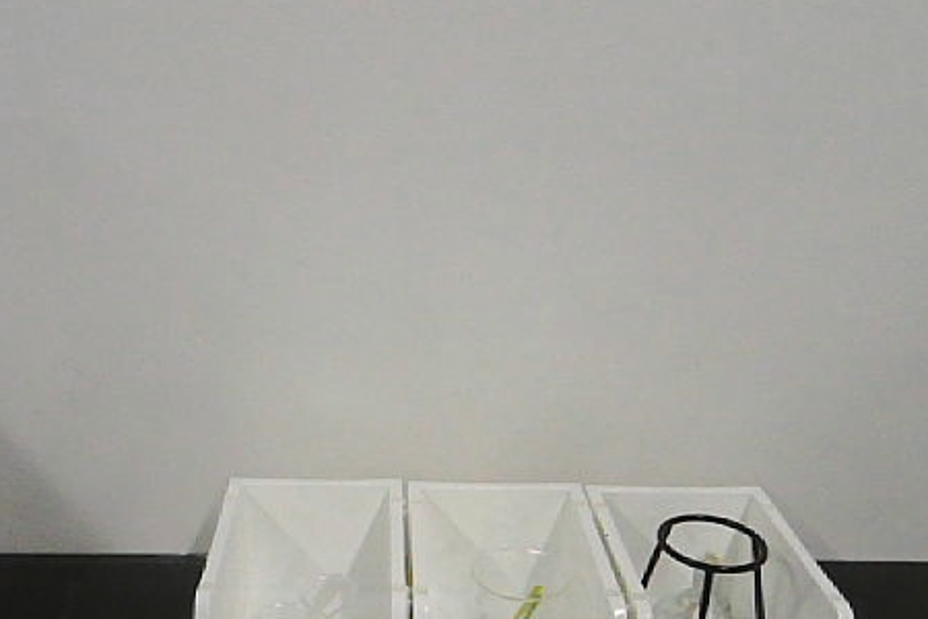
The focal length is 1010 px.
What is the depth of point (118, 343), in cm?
91.0
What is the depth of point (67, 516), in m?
0.986
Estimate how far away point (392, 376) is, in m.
0.925
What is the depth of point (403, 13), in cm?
80.2
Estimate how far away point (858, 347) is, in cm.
91.2
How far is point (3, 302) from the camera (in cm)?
90.3
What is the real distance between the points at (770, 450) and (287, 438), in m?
0.456
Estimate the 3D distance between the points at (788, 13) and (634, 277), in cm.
23.3
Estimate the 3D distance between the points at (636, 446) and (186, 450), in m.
0.421
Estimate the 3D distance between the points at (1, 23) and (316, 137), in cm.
26.4
